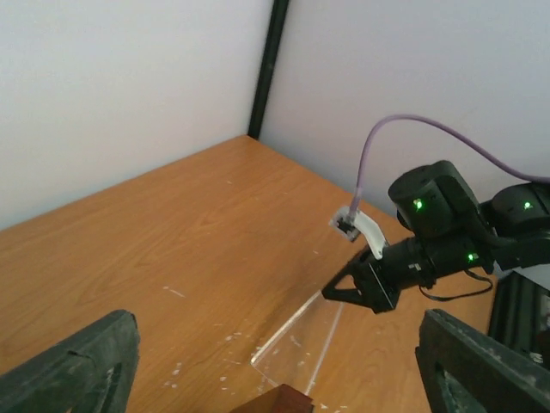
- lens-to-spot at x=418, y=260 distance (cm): 37.8
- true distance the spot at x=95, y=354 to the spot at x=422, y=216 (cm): 33.2
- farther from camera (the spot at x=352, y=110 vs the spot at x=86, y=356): spot at x=352, y=110
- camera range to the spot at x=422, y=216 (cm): 34.3
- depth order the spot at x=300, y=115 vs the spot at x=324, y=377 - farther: spot at x=300, y=115
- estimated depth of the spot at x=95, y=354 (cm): 7.4
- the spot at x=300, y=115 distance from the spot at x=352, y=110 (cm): 14.7
